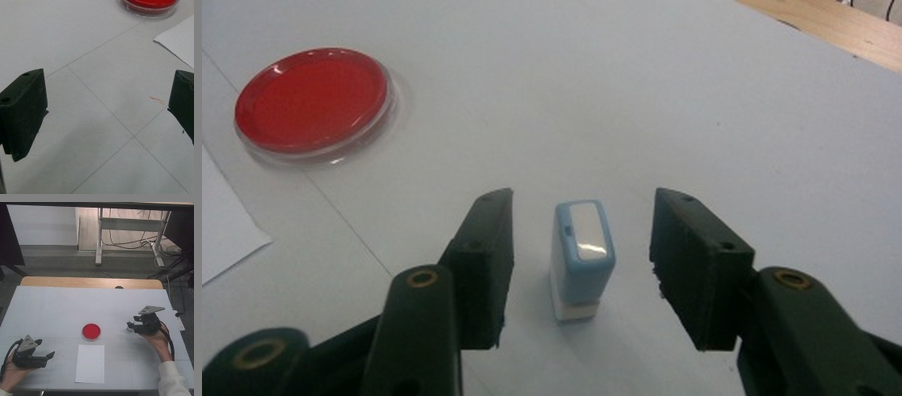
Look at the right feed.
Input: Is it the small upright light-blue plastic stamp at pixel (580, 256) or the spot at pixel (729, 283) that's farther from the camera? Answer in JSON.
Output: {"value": "small upright light-blue plastic stamp at pixel (580, 256)"}
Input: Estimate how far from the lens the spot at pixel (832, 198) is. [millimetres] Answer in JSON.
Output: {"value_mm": 183}
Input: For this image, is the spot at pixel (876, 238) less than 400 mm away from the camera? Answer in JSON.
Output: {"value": true}
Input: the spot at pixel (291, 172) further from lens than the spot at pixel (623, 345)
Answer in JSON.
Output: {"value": true}
